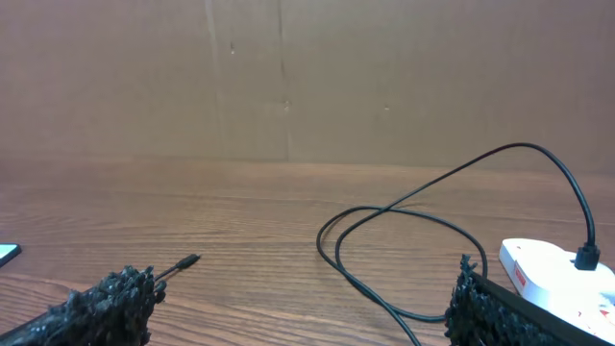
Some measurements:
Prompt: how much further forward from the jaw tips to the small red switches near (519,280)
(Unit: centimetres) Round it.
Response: 15 centimetres

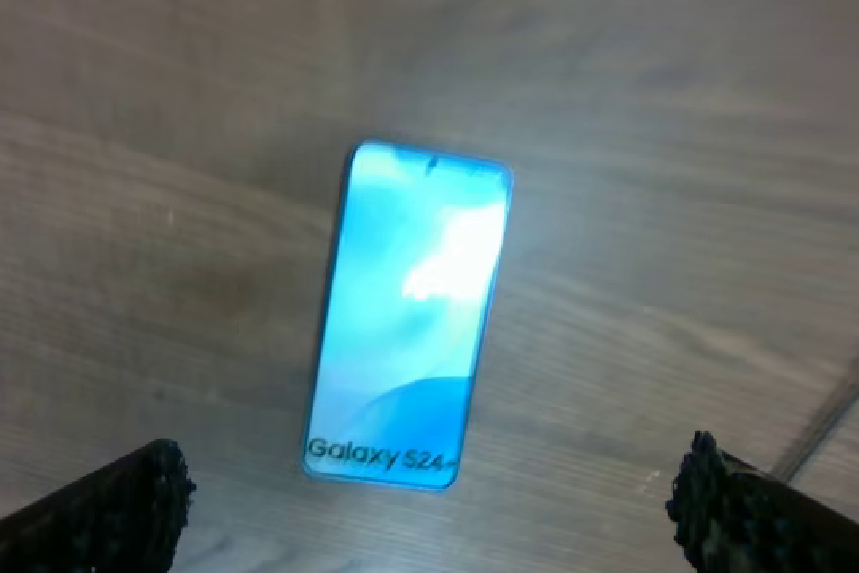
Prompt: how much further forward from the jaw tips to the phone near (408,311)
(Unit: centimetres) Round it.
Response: 14 centimetres

